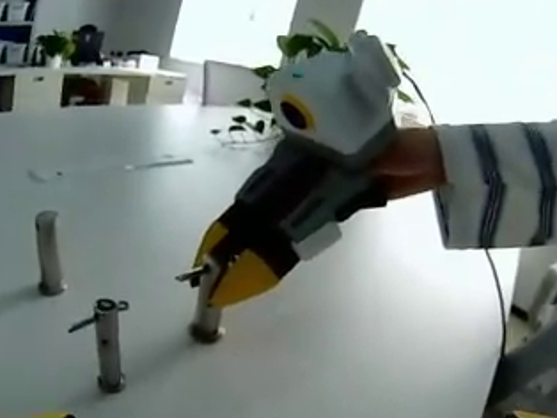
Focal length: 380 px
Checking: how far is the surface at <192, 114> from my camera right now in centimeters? Estimated at 117.7 centimeters.
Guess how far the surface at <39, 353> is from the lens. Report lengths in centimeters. It's 20.0 centimeters away.
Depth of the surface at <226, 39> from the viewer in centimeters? About 355.5 centimeters from the camera.
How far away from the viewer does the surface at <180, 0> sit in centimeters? The depth is 389.7 centimeters.
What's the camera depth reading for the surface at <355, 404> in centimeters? The camera is 23.1 centimeters from the surface at <355, 404>.
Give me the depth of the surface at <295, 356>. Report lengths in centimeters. I'd estimate 26.6 centimeters.
